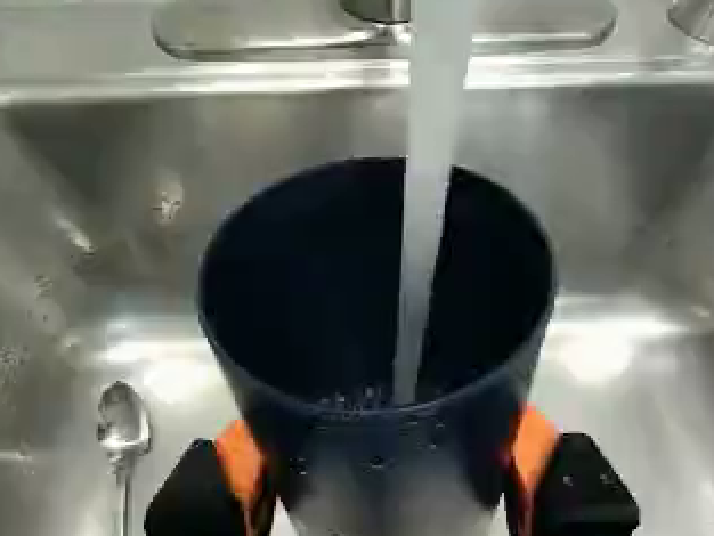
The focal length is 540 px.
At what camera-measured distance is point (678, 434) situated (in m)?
0.380

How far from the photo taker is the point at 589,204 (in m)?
0.360

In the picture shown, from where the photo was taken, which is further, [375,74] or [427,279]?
[375,74]

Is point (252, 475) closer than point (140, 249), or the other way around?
point (252, 475)

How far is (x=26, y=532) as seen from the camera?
0.342 metres

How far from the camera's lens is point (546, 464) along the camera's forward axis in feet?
0.463

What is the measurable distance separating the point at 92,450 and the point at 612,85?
0.411 metres

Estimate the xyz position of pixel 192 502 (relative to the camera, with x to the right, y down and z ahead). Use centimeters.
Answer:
(-3.8, 5.5, 12.4)

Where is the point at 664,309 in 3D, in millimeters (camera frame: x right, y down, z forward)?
(241, 32, 411)

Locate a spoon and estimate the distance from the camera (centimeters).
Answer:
[124, 425], 38.7 centimeters

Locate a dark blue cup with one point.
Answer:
[375,509]

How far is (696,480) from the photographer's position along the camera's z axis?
1.189 feet

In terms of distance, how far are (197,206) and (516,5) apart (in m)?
0.226

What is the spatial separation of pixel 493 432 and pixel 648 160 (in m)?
0.290

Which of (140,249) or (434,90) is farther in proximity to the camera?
(140,249)

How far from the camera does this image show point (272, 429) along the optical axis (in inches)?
4.61

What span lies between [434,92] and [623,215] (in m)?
0.310

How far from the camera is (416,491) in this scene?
0.117 m

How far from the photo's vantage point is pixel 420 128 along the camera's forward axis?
0.111m
